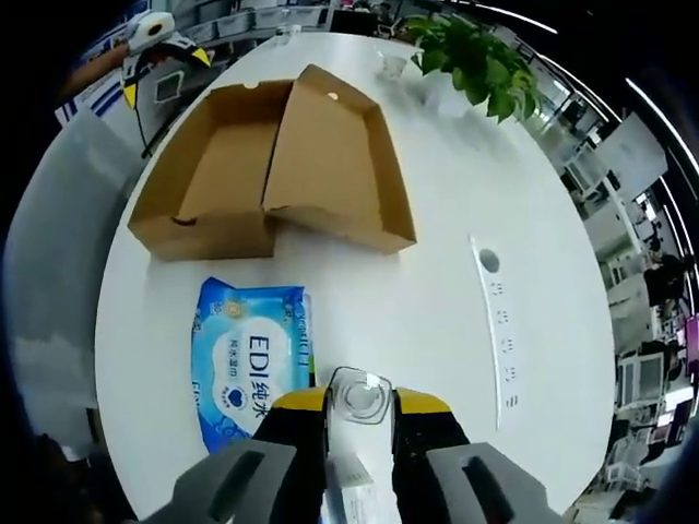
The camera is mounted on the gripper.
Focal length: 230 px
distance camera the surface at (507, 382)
The surface at (507, 382) sits about 25.5 centimetres away.
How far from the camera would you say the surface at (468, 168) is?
Roughly 38.7 centimetres.
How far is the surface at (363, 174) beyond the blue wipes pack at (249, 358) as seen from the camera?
Estimated 11.8 centimetres.
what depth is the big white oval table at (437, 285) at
27.9 centimetres or so.
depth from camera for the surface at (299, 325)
Approximately 19.2 centimetres.
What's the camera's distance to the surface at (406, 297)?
I'd estimate 26.5 centimetres.
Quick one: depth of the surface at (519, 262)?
33.2 centimetres from the camera.
